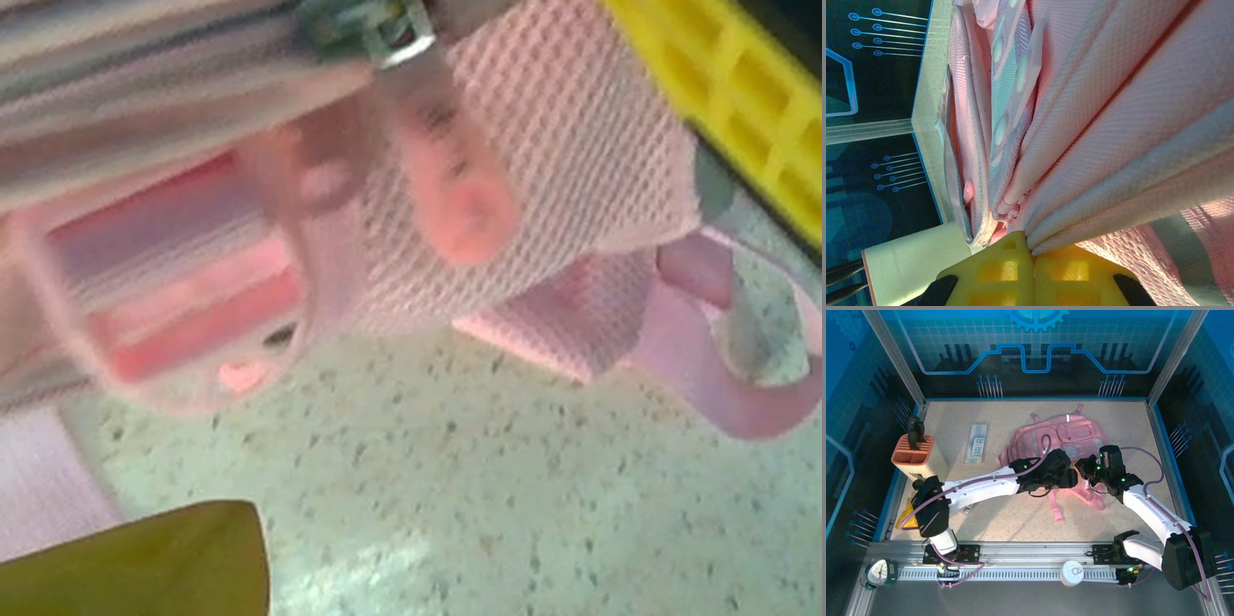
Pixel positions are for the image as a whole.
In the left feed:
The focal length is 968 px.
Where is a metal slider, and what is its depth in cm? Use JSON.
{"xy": [370, 21], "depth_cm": 11.5}
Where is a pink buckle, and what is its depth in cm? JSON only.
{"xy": [184, 318], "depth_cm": 12.8}
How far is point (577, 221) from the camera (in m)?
0.175
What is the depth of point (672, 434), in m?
0.297
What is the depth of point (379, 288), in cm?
16.0
